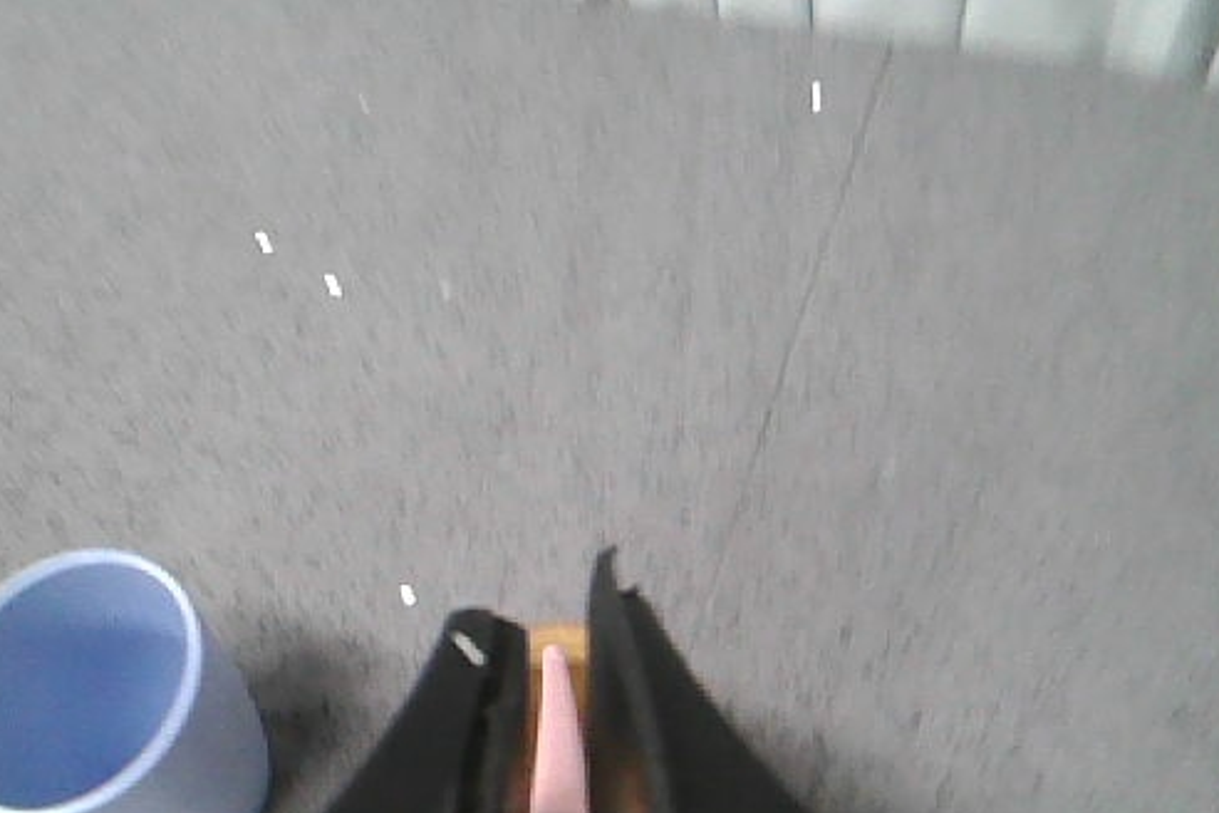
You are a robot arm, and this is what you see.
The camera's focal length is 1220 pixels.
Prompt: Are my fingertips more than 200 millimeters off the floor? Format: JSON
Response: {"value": true}

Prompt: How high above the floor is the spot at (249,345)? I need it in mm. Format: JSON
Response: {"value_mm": 0}

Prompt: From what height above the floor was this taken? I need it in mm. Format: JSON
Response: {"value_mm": 421}

